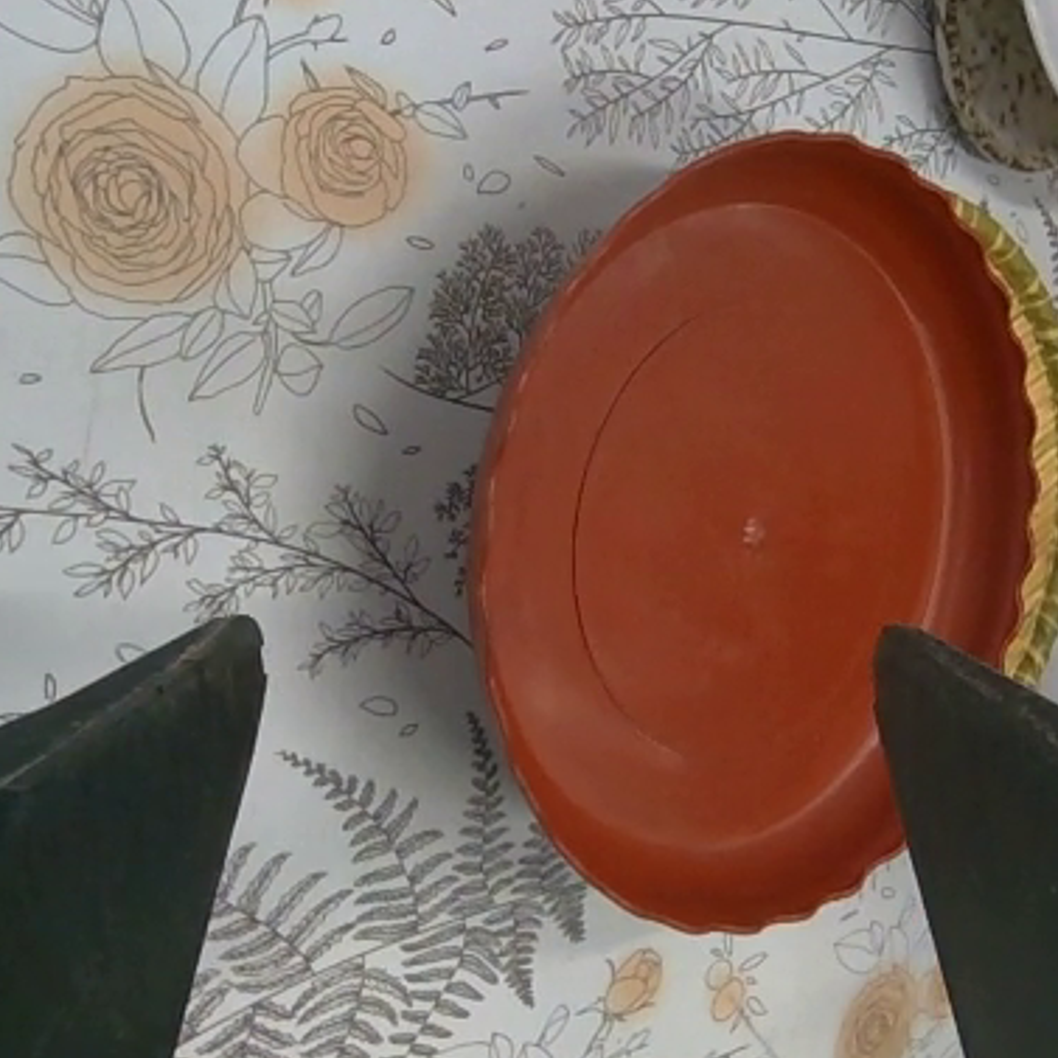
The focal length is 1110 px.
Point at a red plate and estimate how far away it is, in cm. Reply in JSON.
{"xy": [756, 456], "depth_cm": 25.0}
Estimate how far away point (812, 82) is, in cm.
28.3
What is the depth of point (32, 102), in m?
0.177
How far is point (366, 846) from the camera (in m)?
0.230
